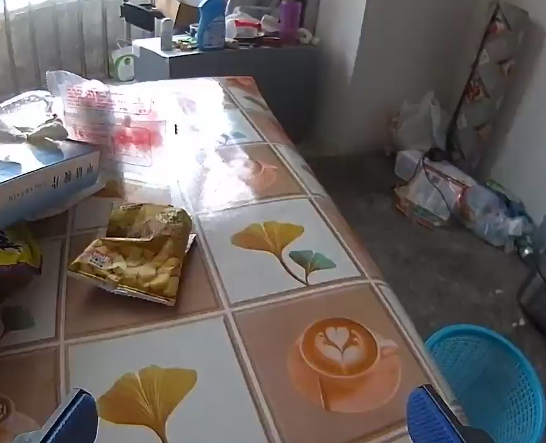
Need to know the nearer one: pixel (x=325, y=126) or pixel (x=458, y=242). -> Pixel (x=458, y=242).
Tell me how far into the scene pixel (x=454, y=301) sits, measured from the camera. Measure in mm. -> 902 millimetres.
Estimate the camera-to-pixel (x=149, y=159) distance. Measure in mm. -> 306 millimetres.
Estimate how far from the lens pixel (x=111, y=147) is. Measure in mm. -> 305 millimetres.
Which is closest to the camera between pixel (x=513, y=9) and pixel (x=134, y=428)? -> Pixel (x=134, y=428).
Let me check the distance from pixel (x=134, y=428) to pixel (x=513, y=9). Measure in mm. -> 1558 millimetres.
